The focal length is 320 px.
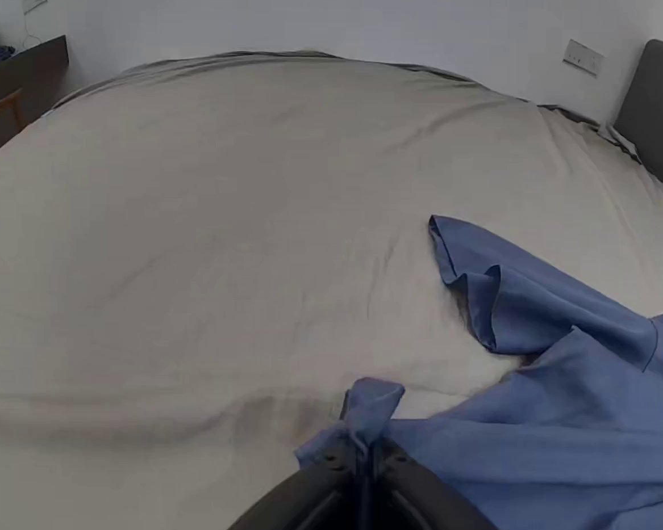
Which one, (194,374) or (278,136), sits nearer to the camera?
(194,374)

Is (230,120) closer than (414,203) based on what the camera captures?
No

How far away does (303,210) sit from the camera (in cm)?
28.2

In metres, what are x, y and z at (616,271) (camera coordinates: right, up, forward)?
(0.313, 0.003, 0.264)

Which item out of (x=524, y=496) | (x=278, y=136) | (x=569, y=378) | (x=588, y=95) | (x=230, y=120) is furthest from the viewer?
(x=588, y=95)

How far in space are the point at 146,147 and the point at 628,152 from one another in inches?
54.97

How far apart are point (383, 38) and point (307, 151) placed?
851mm

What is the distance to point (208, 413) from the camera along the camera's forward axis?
0.492ft

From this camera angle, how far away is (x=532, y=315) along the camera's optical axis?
0.592ft

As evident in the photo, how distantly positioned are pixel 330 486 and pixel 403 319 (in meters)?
0.140

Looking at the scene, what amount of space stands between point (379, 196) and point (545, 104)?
1148mm

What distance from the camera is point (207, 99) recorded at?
542 mm

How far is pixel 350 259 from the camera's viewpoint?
0.241m

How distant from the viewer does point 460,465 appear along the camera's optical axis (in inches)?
4.33

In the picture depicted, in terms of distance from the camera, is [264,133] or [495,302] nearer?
[495,302]

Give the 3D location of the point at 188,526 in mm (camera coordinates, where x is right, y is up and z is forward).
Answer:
(-71, -117, 107)

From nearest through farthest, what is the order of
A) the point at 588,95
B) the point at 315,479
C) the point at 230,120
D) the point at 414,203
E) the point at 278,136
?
the point at 315,479 < the point at 414,203 < the point at 278,136 < the point at 230,120 < the point at 588,95

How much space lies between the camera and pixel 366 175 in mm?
340

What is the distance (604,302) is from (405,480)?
21.5cm

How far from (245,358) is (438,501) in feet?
0.450

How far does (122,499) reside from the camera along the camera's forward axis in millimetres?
110

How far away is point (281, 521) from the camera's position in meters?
0.058

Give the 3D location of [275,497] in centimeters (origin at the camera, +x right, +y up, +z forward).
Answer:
(-1.6, -5.9, 6.8)
